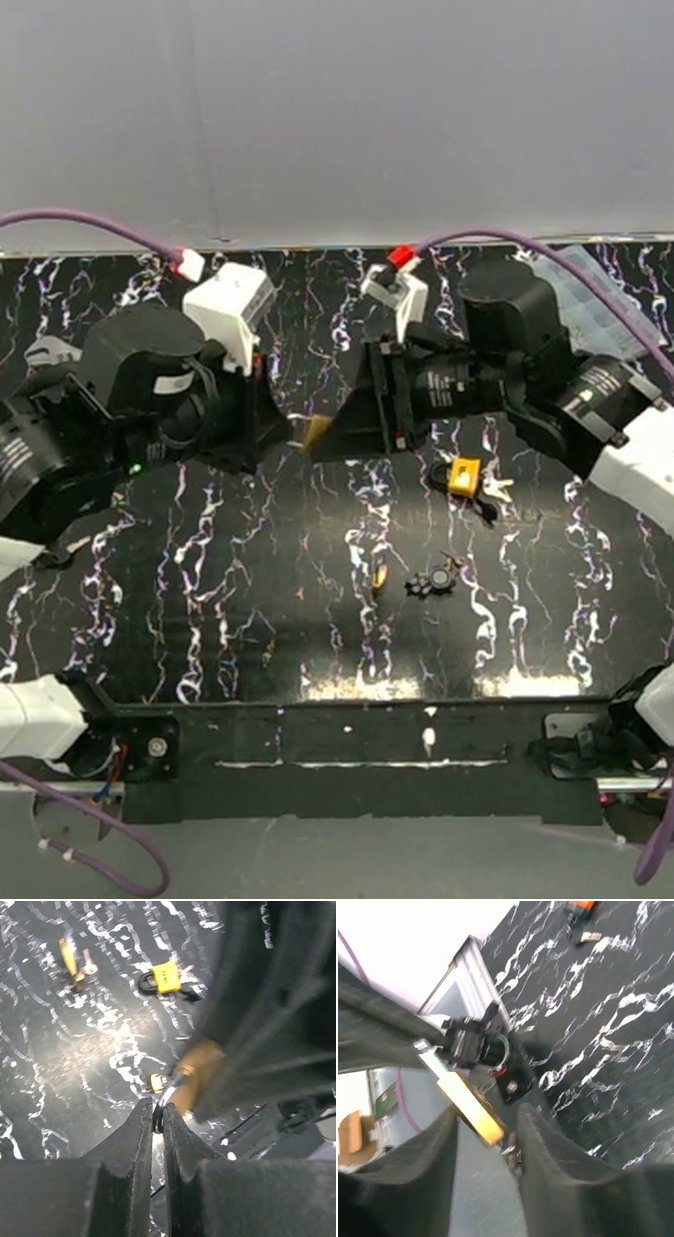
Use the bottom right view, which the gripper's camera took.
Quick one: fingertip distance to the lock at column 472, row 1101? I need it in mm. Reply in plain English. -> Distance from the fingertips to the lock at column 472, row 1101: 26 millimetres.
